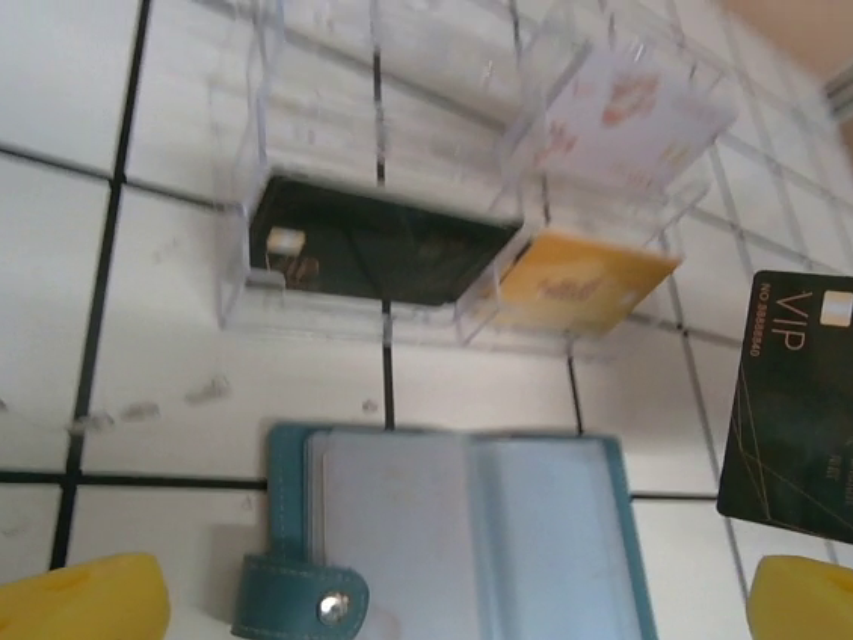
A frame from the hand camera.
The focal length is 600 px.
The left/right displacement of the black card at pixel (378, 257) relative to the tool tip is 2.8 centimetres to the left.
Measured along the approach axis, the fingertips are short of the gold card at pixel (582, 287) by 18.3 centimetres.
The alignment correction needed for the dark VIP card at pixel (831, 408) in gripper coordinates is 12.1 centimetres to the right and 2.5 centimetres down.
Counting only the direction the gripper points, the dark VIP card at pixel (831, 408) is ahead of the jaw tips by 9.8 centimetres.
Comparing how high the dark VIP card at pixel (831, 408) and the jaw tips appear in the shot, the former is higher.
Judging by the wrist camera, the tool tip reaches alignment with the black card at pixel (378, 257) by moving up.
